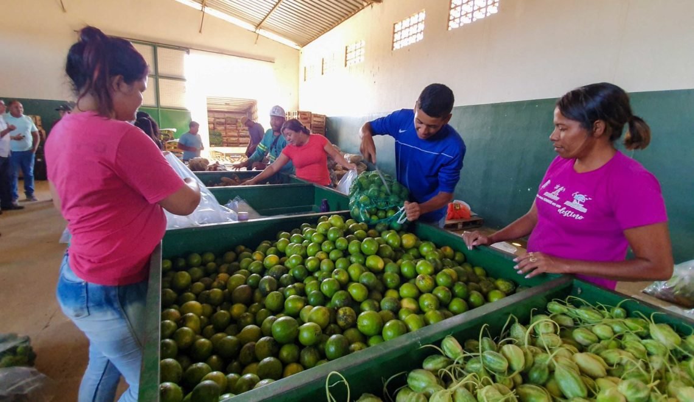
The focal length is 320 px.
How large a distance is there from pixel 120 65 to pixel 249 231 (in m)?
1.15

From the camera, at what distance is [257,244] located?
6.91 ft

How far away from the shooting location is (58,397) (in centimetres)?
212

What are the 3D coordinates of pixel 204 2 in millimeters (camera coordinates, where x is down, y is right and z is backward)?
(-7016, -5055, -11320)

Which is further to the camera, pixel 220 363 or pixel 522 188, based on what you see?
pixel 522 188

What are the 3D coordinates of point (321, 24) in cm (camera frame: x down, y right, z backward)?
(-586, -84, -1059)

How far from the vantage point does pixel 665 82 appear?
324 cm

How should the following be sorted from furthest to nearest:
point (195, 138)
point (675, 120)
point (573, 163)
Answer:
point (195, 138), point (675, 120), point (573, 163)

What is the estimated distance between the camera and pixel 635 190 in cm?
128

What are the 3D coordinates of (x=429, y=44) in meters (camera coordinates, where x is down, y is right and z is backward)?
(-3.08, 1.63, -6.30)

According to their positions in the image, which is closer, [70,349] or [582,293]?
[582,293]

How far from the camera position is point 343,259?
166cm

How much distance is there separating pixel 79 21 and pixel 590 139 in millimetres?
14163

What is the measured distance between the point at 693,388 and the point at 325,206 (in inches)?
95.5

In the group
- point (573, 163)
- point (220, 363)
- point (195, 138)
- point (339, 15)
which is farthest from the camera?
point (339, 15)

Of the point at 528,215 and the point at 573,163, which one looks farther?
the point at 528,215

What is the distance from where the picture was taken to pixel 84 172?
1139 millimetres

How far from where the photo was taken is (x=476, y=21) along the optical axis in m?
5.23

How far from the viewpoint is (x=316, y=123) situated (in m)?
10.9

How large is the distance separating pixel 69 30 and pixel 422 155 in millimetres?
12983

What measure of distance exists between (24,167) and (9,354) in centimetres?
650

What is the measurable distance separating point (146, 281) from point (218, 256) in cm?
48

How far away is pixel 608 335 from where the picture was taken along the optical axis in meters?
1.03
